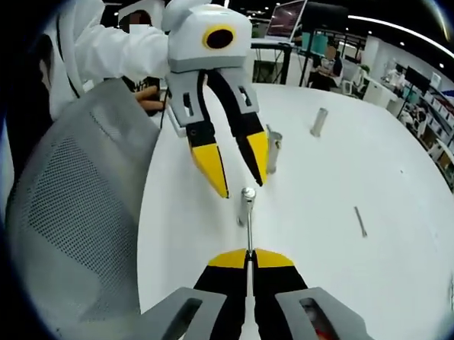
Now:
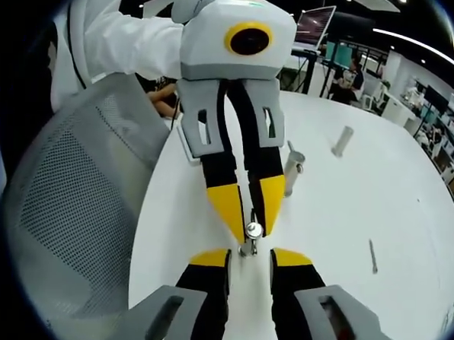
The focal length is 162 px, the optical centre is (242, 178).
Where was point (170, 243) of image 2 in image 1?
[171, 227]
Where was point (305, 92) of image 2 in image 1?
[283, 82]
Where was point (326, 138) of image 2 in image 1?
[303, 122]
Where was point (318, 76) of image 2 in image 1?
[295, 66]
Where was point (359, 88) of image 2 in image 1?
[338, 75]
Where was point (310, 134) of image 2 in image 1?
[288, 119]
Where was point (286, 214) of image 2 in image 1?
[271, 189]
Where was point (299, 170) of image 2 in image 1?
[278, 146]
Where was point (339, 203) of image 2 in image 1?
[320, 176]
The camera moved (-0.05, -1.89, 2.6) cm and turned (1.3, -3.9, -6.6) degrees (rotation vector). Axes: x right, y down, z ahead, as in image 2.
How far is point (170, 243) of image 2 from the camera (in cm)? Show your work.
Same point in image 1: (171, 227)
Lens distortion: too large to triangulate
Depth ≈ 16.0 cm
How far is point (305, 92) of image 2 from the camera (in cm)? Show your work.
Same point in image 1: (283, 82)
Lens distortion: too large to triangulate
Depth ≈ 74.1 cm
